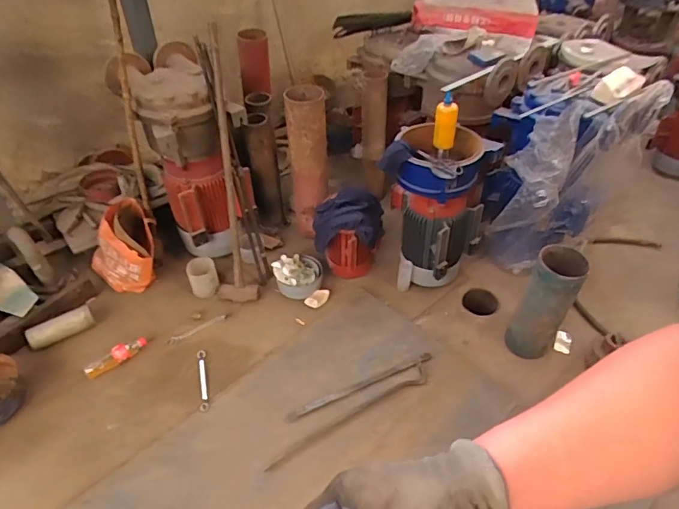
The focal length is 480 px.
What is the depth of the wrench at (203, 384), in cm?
168.8
